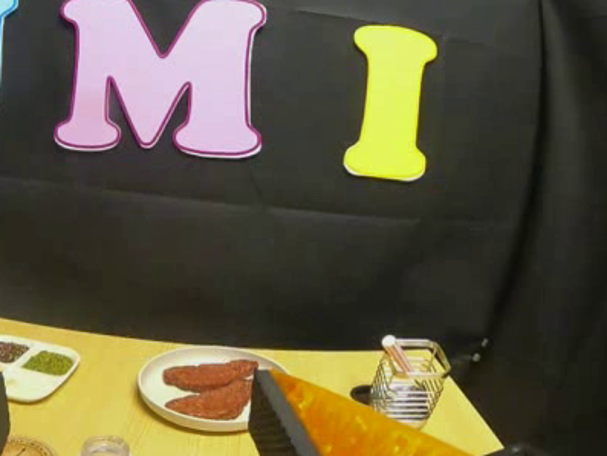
How much farther off is the spot at x=523, y=123 than the spot at x=97, y=368 in meters?
approximately 0.317m
What's the camera's distance to the spot at x=540, y=225 in meters?
approximately 0.941m
camera to the spot at x=191, y=236 distance pls
Measure in meters.
approximately 0.824m
Say the depth of the spot at x=396, y=95. Measure in meters.
approximately 0.860m
need distance the spot at x=191, y=236 to the spot at x=396, y=95
Measure in meters.
approximately 0.456m
